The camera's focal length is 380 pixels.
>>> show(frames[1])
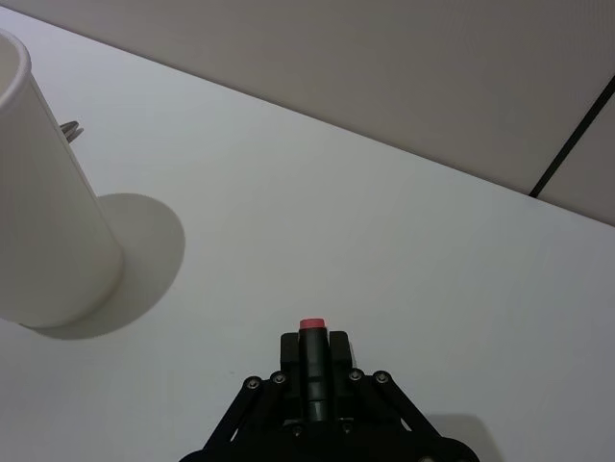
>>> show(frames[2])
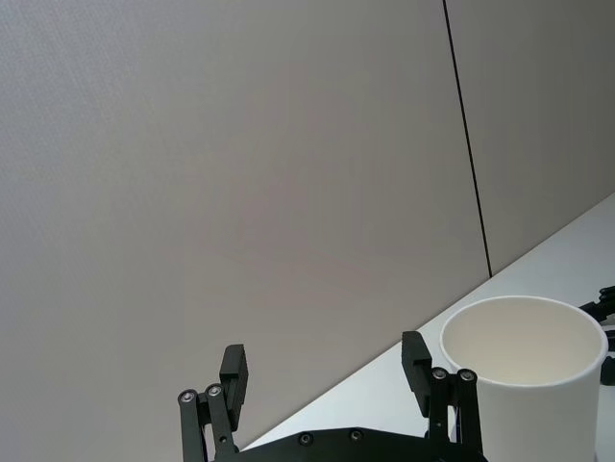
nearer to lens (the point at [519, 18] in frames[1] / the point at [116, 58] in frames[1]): point at [519, 18] in frames[1]
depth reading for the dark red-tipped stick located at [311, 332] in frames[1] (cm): 16.9
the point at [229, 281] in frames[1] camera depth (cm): 22.0
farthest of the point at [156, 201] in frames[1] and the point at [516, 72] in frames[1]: point at [156, 201] in frames[1]
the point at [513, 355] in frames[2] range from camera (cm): 27.0
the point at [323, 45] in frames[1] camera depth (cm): 24.4
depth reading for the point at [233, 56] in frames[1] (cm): 29.3
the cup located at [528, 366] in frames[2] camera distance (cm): 26.6
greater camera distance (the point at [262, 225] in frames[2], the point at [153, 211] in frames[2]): point at [262, 225] in frames[2]
